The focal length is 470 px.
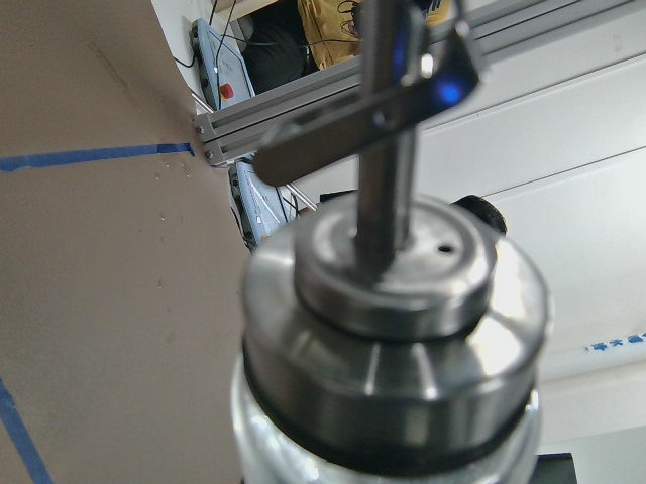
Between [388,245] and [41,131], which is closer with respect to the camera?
[388,245]

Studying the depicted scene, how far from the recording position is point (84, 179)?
37.7 cm

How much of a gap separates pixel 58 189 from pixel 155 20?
1.116 ft

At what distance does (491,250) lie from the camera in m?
0.139

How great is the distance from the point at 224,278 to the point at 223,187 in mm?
138

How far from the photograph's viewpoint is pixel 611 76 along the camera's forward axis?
2.245 meters

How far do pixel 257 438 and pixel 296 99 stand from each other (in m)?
0.473

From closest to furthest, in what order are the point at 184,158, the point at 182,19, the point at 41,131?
the point at 41,131
the point at 184,158
the point at 182,19

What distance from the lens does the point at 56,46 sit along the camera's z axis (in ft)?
1.282

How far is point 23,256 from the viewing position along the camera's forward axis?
0.986ft

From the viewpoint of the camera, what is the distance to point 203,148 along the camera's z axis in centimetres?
59.2

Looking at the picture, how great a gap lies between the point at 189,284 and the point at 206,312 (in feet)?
0.124

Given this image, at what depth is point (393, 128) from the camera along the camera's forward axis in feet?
0.389

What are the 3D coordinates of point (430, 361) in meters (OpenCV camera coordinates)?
(0.028, 0.032, 0.123)

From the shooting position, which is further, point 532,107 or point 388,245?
point 532,107

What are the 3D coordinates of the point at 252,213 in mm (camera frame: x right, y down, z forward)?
(-139, -53, 911)

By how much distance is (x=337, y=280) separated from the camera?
129 millimetres

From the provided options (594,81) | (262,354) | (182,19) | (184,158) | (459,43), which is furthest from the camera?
(594,81)

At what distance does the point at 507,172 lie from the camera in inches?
96.44

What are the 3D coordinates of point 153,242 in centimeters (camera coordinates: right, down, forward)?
(-16.2, 0.2, 44.3)

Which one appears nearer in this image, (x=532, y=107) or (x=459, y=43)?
(x=459, y=43)

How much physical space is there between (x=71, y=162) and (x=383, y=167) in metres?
0.327
